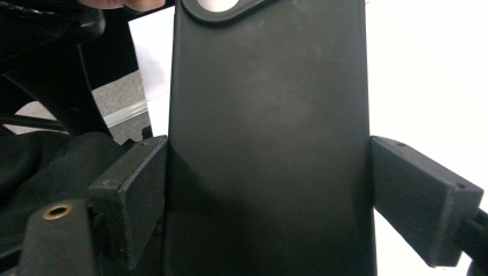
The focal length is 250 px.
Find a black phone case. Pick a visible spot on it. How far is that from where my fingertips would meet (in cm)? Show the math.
Where the fingertips would meet: at (263, 152), depth ≈ 11.2 cm
Black phone case: at (268, 215), depth ≈ 7.9 cm
Ahead = object depth - fingertip depth = 7.9 - 11.2 = -3.3 cm
Right of the fingertips ≈ -0.1 cm
Down from the fingertips ≈ 1.8 cm
Straight-line distance = sqrt(ahead^2 + right^2 + down^2) = sqrt((-3.3)^2 + (-0.1)^2 + 1.8^2) = 3.8 cm
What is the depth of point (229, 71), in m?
0.084
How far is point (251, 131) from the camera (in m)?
0.081
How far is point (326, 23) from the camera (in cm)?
8.5
